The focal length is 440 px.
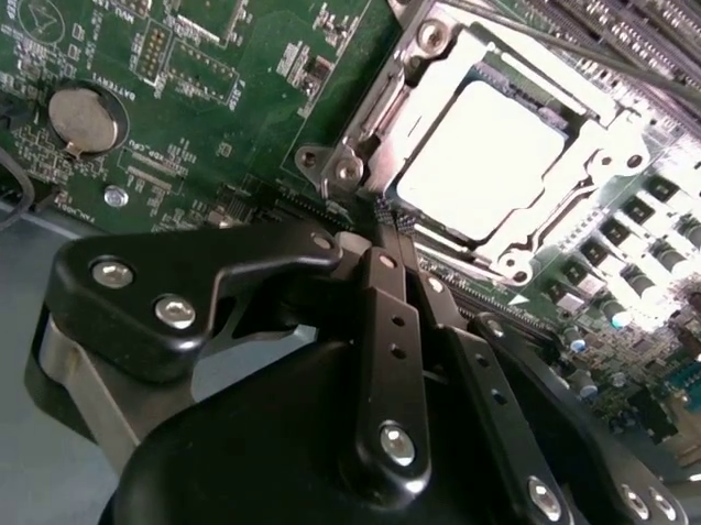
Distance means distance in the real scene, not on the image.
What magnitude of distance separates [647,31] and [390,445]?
0.13m

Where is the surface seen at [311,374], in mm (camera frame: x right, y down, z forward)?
(-7, 20, 79)

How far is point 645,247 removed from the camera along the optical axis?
6.20 inches

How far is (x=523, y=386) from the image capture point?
4.03 inches

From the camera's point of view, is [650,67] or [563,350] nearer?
[650,67]

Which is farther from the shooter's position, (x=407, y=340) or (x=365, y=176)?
(x=365, y=176)

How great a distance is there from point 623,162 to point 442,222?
6.2cm

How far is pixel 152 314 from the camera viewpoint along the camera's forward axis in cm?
7.0

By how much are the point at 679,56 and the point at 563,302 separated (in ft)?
0.29

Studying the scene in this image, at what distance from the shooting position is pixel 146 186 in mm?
151

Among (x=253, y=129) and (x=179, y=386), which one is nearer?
(x=179, y=386)

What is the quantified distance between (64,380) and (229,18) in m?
0.10

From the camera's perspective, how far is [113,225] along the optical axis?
0.16 meters

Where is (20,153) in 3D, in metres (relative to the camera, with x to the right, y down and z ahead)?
(-0.110, -0.036, 0.143)

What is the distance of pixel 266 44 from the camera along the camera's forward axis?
0.13 meters

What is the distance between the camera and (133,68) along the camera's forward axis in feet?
0.42

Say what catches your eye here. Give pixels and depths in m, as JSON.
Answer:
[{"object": "round coin battery", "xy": [83, 120], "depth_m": 0.132}, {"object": "green board", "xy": [220, 75], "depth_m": 0.131}, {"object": "cpu", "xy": [483, 163], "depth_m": 0.138}]

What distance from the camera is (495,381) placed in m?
0.09
